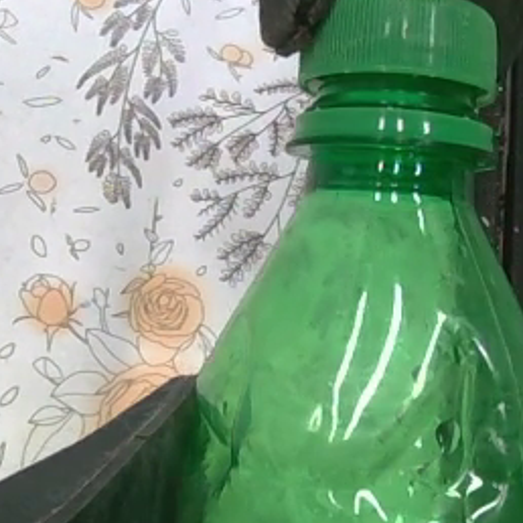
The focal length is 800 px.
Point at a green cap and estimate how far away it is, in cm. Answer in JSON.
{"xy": [382, 29], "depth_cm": 10.7}
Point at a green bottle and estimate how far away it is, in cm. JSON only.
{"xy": [374, 489], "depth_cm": 9.7}
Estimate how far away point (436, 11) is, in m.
0.108
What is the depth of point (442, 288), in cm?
10.6
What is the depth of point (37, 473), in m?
0.097
